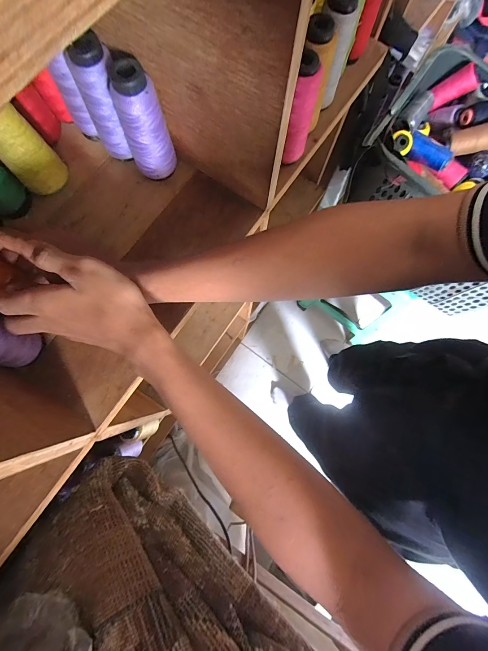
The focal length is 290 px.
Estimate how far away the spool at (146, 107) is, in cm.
32.0
